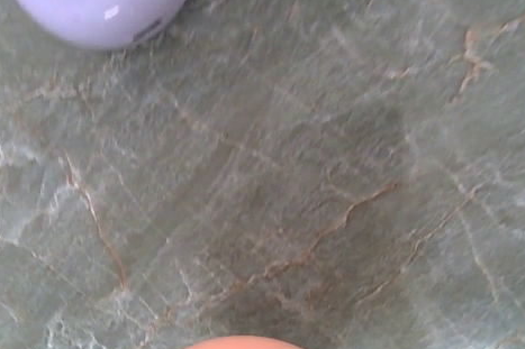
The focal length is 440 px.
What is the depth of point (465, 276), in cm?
11.0
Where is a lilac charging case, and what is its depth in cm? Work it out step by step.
Location: (96, 8)
Opposite edges: (24, 9), (179, 9)
Size in the image = 179 - 24 = 155 px
Actual size ≈ 3.7 cm
Distance from the camera = focal length × actual size / size in the image = 440 × 3.7 / 155 = 10.5 cm
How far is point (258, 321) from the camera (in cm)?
12.4
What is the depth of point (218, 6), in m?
0.110
